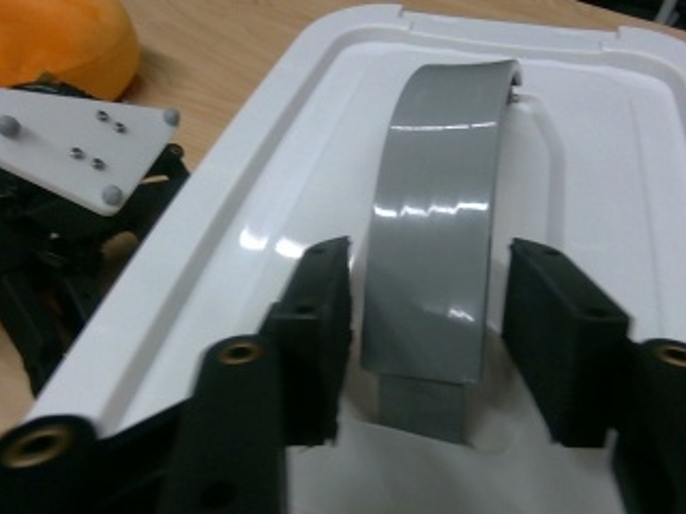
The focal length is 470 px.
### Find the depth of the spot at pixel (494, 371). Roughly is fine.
96 millimeters.

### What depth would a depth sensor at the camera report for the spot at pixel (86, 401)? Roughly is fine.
116 millimeters.

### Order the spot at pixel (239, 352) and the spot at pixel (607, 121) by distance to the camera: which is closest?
The spot at pixel (239, 352).

